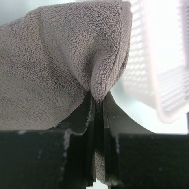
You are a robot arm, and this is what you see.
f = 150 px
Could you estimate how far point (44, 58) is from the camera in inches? 6.2
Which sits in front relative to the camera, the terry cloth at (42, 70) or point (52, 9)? point (52, 9)
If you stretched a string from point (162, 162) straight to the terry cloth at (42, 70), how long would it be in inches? 6.0
